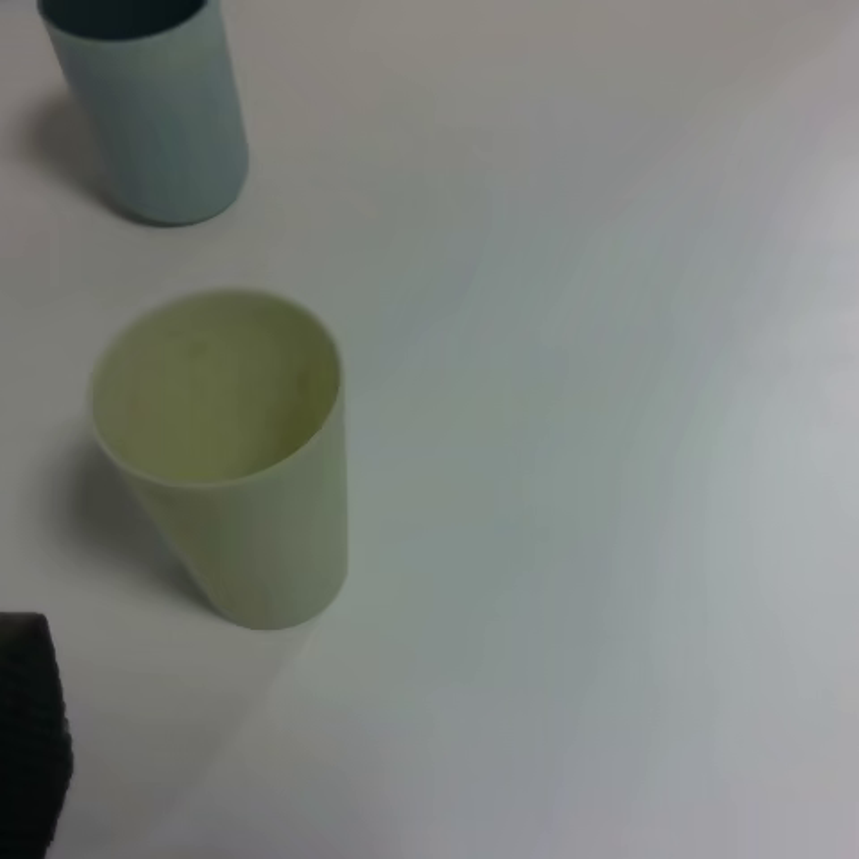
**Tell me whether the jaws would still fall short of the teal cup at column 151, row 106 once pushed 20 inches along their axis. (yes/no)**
No.

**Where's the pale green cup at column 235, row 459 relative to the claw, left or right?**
Hmm, left.

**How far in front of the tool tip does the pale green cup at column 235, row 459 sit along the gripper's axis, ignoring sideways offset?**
About 258 millimetres.

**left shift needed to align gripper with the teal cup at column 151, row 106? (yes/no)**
Yes.

